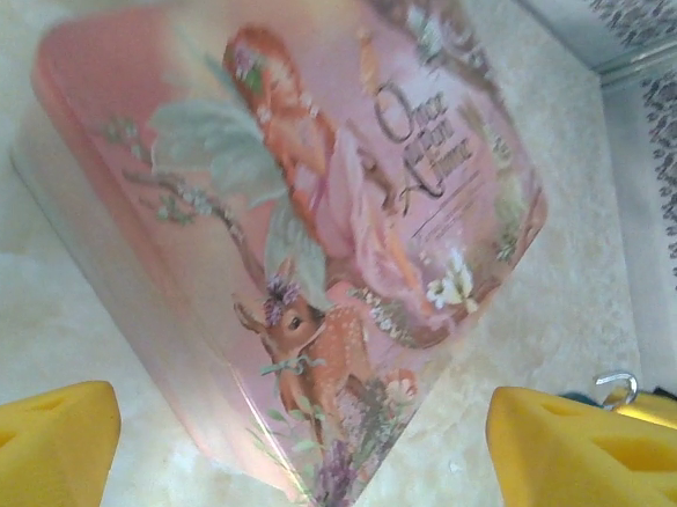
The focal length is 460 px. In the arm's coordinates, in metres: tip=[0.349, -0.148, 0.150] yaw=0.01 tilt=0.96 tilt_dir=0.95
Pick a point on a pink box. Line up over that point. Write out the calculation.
Pink box: pixel (281, 174)
Spot straight below the gripper: (194, 396)
Offset right in the image ≈ 0.027 m
Offset up in the image ≈ 0.075 m
Image right, in the arm's axes = (cos(yaw), sin(yaw)) = (cos(0.01), sin(0.01)) = (1.000, 0.010)
Image up, in the arm's axes = (-sin(yaw), cos(yaw)) = (-0.010, 1.000)
Move = offset right · image right + offset up · image up = 0.027 · (1.000, 0.010) + 0.075 · (-0.010, 1.000) = (0.026, 0.075) m
Target = tip + move = (0.349, -0.148) + (0.026, 0.075) = (0.375, -0.073) m
Distance to move = √(0.026² + 0.075²) = 0.079 m
Lined up to begin with (within 0.02 m)? 0.079 ≥ 0.02, so no
